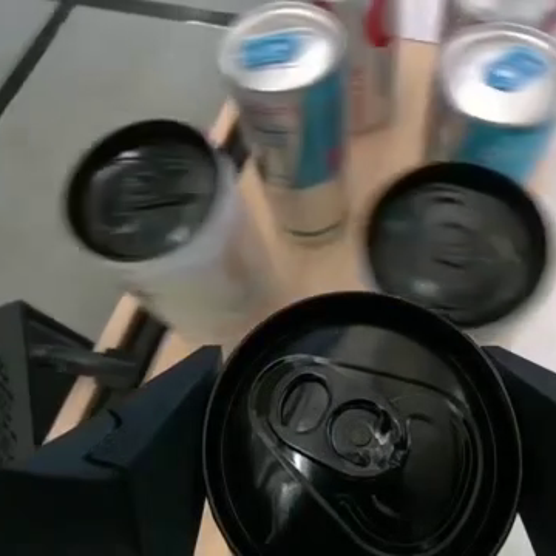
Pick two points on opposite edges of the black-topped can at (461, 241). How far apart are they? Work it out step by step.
True size: about 5.3 cm
Endpoints: (378, 203), (541, 279)
Size in pixels = sqrt((541 - 378)^2 + (279 - 203)^2) = 180 px
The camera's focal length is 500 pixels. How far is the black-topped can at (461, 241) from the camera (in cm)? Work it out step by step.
Distance from the camera = focal length * true size / size in pixels = 500 * 5.3 / 180 = 14.7 cm
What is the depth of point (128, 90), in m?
1.624
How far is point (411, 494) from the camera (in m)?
0.083
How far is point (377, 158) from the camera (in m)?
0.349
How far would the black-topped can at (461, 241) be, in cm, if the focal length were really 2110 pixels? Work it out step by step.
Distance from the camera = focal length * true size / size in pixels = 2110 * 5.3 / 180 = 62.1 cm
